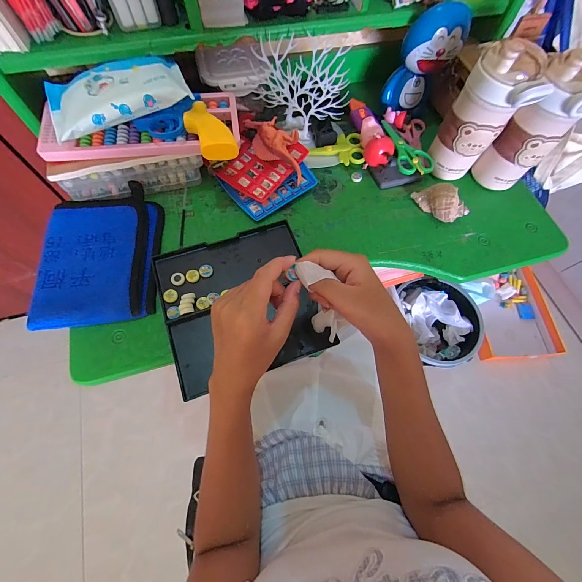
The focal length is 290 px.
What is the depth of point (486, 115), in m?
0.379
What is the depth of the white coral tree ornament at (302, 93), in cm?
45.3
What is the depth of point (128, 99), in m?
0.346
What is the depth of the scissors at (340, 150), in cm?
49.3
